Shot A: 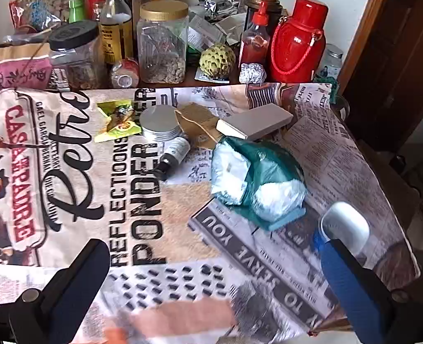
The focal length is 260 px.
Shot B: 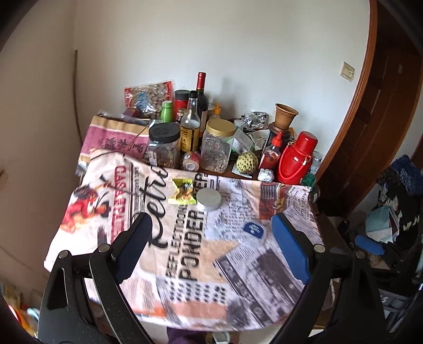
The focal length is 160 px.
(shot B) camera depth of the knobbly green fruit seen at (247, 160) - 52.2 cm
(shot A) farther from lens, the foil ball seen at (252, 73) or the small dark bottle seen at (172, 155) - The foil ball
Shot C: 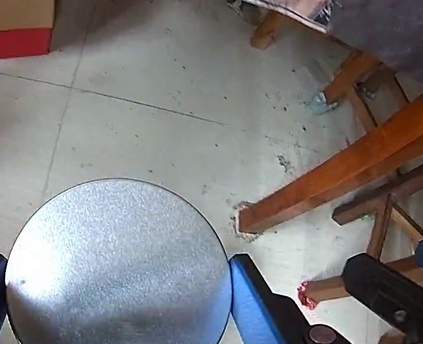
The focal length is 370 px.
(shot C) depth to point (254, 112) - 87.8 cm
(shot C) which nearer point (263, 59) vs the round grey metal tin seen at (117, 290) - The round grey metal tin seen at (117, 290)
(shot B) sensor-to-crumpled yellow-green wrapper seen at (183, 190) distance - 45.3 cm
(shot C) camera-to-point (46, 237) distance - 9.9 cm
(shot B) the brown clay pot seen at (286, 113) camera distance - 46.4 cm
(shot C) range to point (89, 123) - 69.6 cm
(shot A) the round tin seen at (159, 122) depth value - 38.7 cm
